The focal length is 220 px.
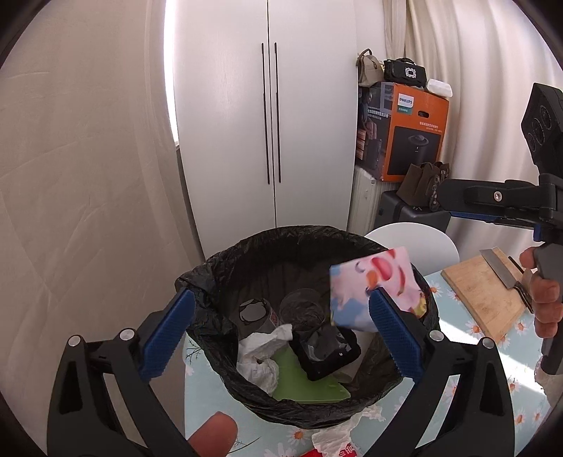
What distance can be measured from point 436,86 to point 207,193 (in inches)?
55.30

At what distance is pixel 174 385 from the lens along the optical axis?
0.53 meters

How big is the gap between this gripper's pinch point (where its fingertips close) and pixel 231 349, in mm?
107

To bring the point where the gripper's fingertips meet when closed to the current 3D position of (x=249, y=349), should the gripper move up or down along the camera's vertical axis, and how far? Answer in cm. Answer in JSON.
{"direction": "down", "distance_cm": 10.5}

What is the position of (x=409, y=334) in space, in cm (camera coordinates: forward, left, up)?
(6.7, -5.1, -4.2)

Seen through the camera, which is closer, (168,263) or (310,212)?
(168,263)

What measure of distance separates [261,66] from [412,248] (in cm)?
103.3

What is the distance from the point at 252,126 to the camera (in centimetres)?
102.6

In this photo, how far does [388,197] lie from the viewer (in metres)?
1.05

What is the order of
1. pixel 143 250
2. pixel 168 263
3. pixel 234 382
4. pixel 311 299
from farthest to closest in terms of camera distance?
pixel 168 263 > pixel 143 250 > pixel 311 299 > pixel 234 382

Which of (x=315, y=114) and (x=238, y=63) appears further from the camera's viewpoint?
(x=315, y=114)

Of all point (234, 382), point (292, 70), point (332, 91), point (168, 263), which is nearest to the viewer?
point (234, 382)

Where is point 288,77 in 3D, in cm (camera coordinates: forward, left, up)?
(91.0, -3.6, 76.8)

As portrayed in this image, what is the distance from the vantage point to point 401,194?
0.99 meters

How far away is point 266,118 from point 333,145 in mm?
412

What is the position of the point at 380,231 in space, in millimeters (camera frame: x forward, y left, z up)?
(501, -248, -8)

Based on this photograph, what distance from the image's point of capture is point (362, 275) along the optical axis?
19.2 cm

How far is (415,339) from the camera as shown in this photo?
2.49 inches

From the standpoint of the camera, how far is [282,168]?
3.875 ft

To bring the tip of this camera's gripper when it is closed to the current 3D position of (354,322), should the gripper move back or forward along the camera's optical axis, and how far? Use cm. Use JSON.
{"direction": "forward", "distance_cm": 4.6}

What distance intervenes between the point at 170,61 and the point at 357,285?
1.23 m

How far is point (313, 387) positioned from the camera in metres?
0.21

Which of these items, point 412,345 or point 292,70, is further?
point 292,70

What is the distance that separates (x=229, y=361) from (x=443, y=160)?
1.40 meters

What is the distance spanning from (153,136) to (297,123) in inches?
28.43

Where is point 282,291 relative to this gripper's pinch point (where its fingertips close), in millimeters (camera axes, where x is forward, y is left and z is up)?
(203, -3, -65)

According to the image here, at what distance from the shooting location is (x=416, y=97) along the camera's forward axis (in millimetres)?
759
